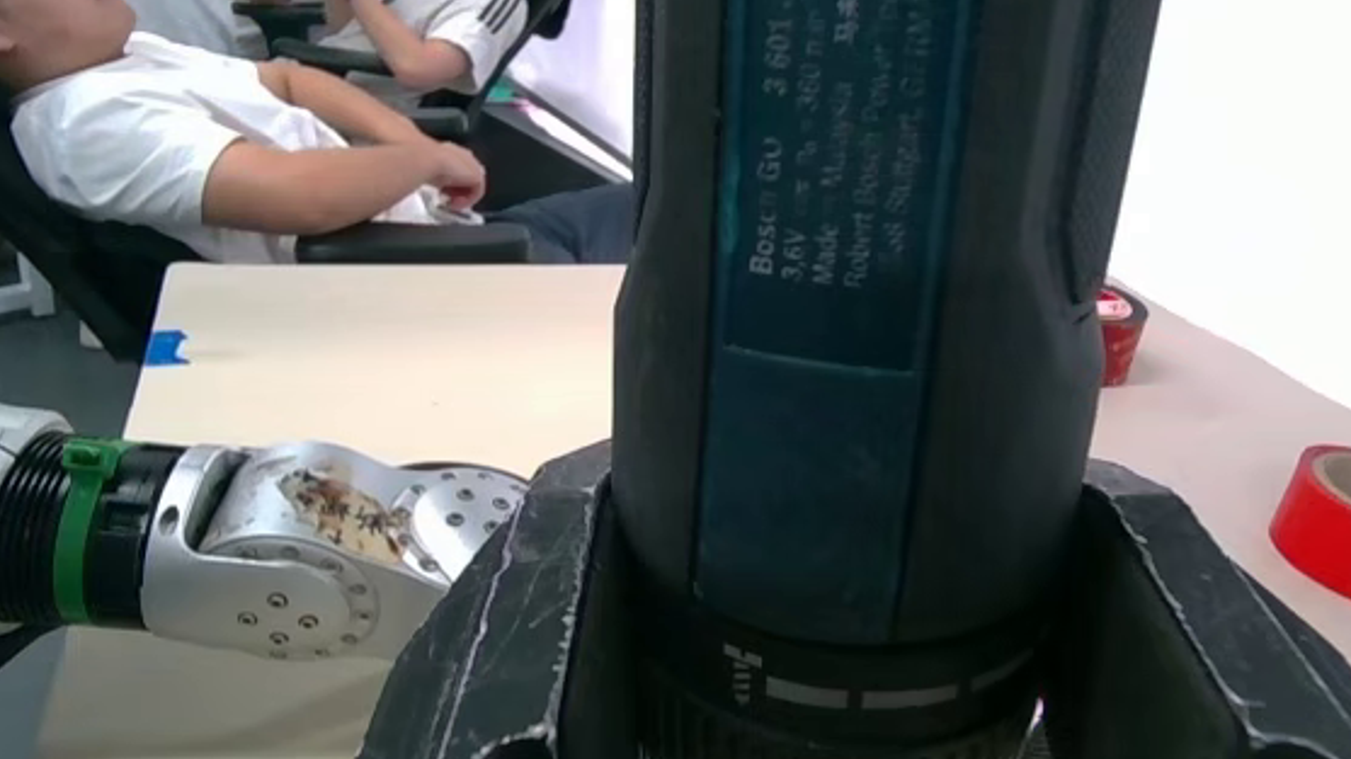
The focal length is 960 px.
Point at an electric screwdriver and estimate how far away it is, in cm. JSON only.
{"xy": [898, 23], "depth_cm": 5.7}
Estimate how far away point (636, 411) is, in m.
0.070
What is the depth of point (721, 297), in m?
0.063
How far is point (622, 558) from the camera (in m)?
0.077
